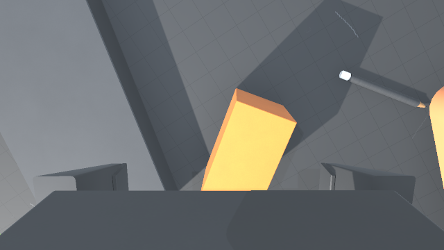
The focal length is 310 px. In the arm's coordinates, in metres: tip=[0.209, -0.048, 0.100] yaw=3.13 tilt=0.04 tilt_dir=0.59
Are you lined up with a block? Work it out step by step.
Block: pixel (248, 144)
Spot straight below the gripper: (226, 141)
Offset right in the picture ~ 0.017 m
Offset up in the picture ~ -0.003 m
Picture right, in the arm's axes = (cos(yaw), sin(yaw)) = (cos(3.13), sin(3.13)) = (-1.000, 0.012)
Picture up, in the arm's axes = (-sin(yaw), cos(yaw)) = (-0.012, -1.000)
Move = offset right * picture right + offset up * picture up = 0.017 * (-1.000, 0.012) + (-0.003) * (-0.012, -1.000) = (-0.017, 0.003) m
Target = tip + move = (0.209, -0.048) + (-0.017, 0.003) = (0.192, -0.045) m
Distance to move = sqrt((-0.017)**2 + 0.003**2) = 0.017 m
Lined up (within 0.02 m)? 0.017 < 0.02, so yes
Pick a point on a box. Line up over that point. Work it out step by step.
Box: pixel (72, 95)
Spot straight below the gripper: (226, 141)
Offset right in the picture ~ -0.136 m
Offset up in the picture ~ 0.030 m
Picture right, in the arm's axes = (cos(yaw), sin(yaw)) = (cos(3.13), sin(3.13)) = (-1.000, 0.012)
Picture up, in the arm's axes = (-sin(yaw), cos(yaw)) = (-0.012, -1.000)
Move = offset right * picture right + offset up * picture up = -0.136 * (-1.000, 0.012) + 0.030 * (-0.012, -1.000) = (0.136, -0.032) m
Target = tip + move = (0.209, -0.048) + (0.136, -0.032) = (0.345, -0.080) m
Distance to move = sqrt(0.136**2 + (-0.032)**2) = 0.140 m
Already lined up (within 0.02 m)? 0.140 >= 0.02, so no
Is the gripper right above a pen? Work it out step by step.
Pen: pixel (381, 89)
Spot straight below the gripper: (226, 141)
Offset right in the picture ~ 0.143 m
Offset up in the picture ~ 0.032 m
Picture right, in the arm's axes = (cos(yaw), sin(yaw)) = (cos(3.13), sin(3.13)) = (-1.000, 0.012)
Picture up, in the arm's axes = (-sin(yaw), cos(yaw)) = (-0.012, -1.000)
Move = offset right * picture right + offset up * picture up = 0.143 * (-1.000, 0.012) + 0.032 * (-0.012, -1.000) = (-0.143, -0.030) m
Target = tip + move = (0.209, -0.048) + (-0.143, -0.030) = (0.066, -0.078) m
Distance to move = sqrt((-0.143)**2 + (-0.030)**2) = 0.146 m
Lined up (within 0.02 m)? 0.146 >= 0.02, so no
